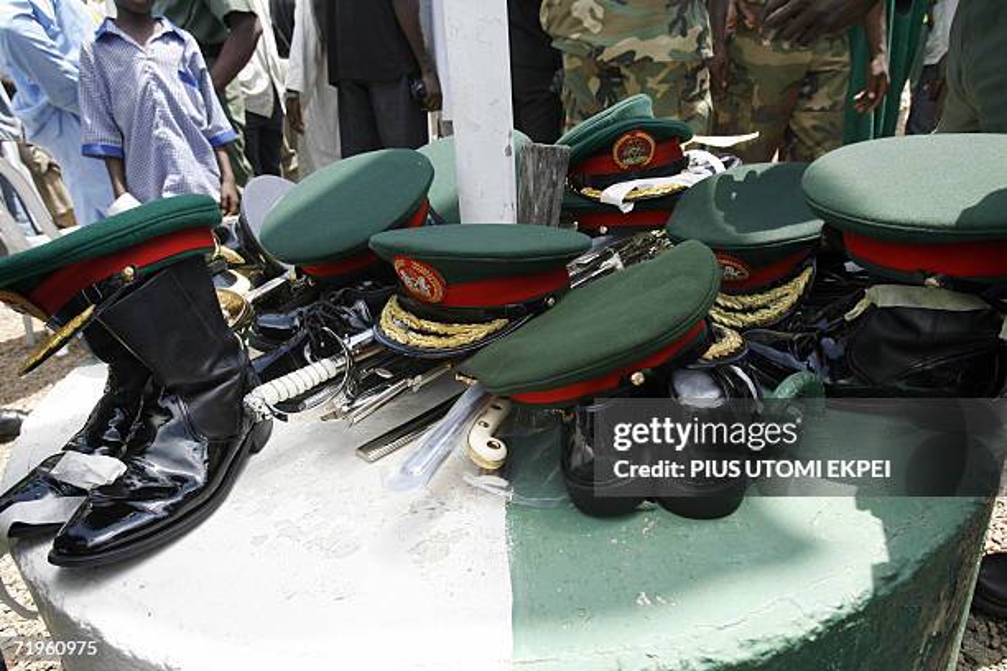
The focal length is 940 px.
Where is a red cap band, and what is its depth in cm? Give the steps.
Pixel: (114, 265)
Edge pixels: (28, 296), (209, 231)
Apparent span = √((209 − 28)² + (296 − 231)²) = 192 px
True span ≈ 20.1 cm
Distance from the camera = focal length × true span / apparent span = 940 × 20.1 / 192 = 98.4 cm
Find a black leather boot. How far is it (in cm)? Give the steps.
Pixel: (171, 423)
Edge pixels: (135, 555), (204, 265)
Apparent span = √((204 − 135)² + (555 − 265)²) = 298 px
True span ≈ 32.3 cm
Distance from the camera = focal length × true span / apparent span = 940 × 32.3 / 298 = 101.9 cm
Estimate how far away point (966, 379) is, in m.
0.967
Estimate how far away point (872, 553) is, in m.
0.908
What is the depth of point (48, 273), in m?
0.956
